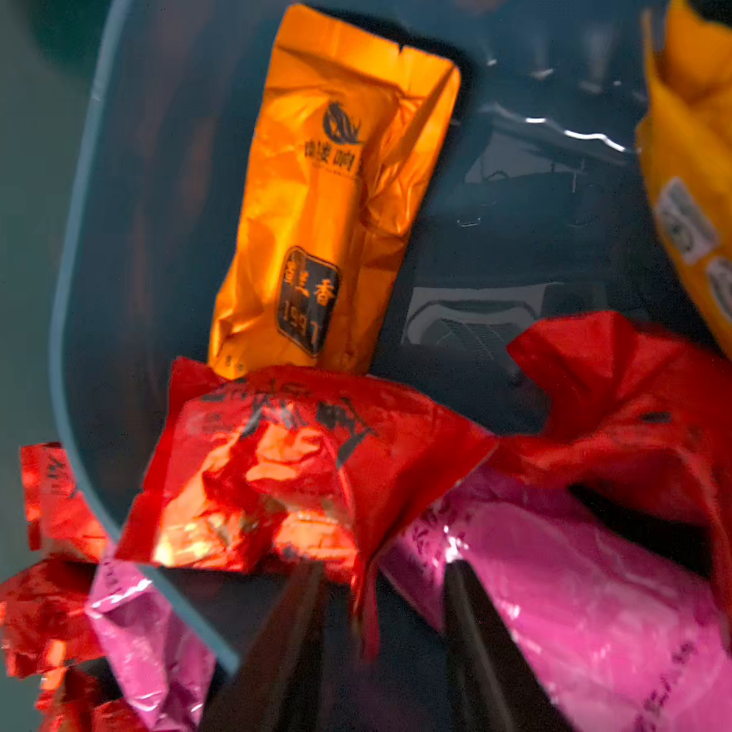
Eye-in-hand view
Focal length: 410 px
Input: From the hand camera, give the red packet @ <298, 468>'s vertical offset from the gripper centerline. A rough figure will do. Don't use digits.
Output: three centimetres up
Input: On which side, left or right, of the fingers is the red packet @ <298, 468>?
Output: left
